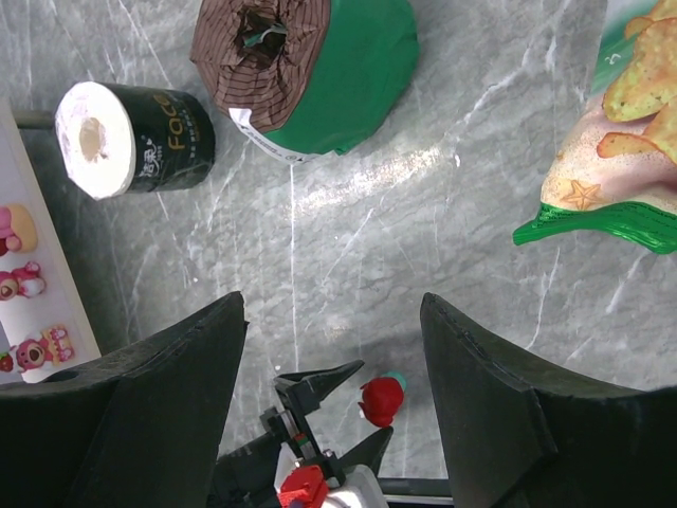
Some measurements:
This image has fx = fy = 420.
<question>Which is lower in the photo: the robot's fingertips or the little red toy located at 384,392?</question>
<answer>the little red toy located at 384,392</answer>
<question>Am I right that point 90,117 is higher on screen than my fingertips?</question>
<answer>yes</answer>
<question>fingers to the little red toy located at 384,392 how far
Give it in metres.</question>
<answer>0.234 metres</answer>
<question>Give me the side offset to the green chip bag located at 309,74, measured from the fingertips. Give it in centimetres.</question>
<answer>1.7 centimetres to the left</answer>
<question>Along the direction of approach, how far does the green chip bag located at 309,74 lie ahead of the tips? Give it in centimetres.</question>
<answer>14.5 centimetres</answer>
